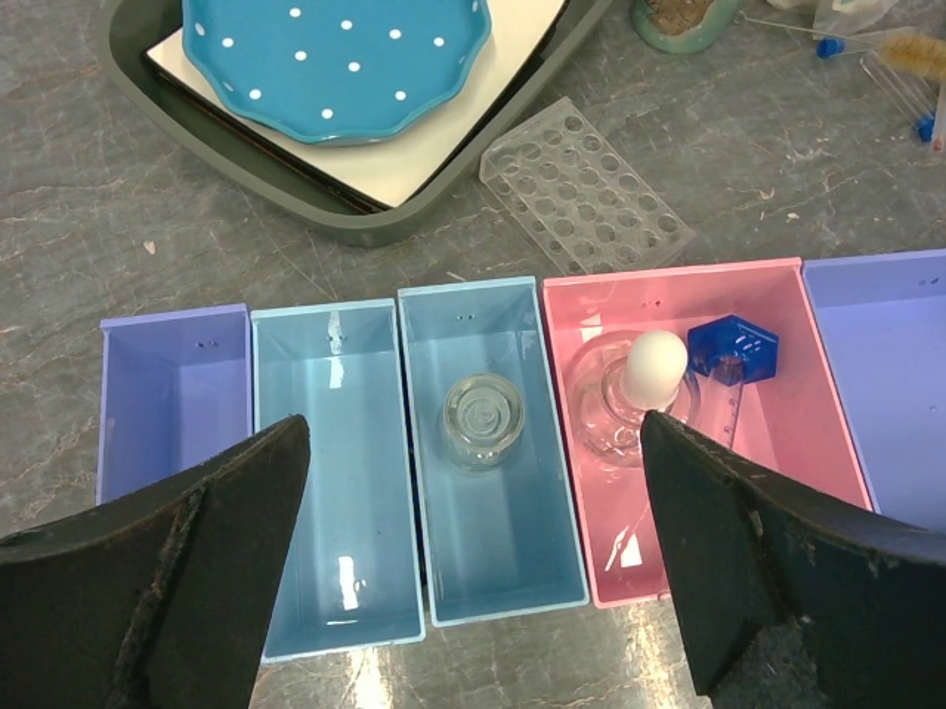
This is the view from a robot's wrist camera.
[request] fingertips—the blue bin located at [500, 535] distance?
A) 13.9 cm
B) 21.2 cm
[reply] B
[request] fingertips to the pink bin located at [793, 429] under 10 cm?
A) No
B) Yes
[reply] A
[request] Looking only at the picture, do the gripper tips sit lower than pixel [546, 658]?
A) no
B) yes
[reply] A
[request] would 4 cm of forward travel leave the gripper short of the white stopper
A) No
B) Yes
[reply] B
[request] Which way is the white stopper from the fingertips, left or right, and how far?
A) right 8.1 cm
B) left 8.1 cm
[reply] A
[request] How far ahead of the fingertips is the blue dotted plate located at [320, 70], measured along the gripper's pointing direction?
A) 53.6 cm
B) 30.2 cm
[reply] B
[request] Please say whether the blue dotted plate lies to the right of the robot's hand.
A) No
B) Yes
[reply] A
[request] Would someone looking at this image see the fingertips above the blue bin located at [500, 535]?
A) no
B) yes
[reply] B
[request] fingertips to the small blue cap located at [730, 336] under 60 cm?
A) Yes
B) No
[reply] A
